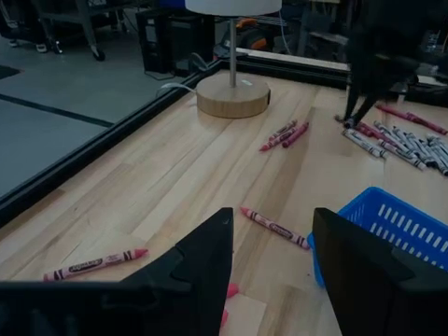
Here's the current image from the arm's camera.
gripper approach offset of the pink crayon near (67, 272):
13.3 centimetres
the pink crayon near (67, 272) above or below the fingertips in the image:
below
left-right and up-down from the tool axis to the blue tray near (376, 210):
11.9 centimetres right, 9.0 centimetres down
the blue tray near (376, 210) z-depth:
31.3 centimetres
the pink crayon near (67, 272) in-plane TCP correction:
18.1 centimetres left, 12.9 centimetres down
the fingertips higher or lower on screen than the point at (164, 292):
higher
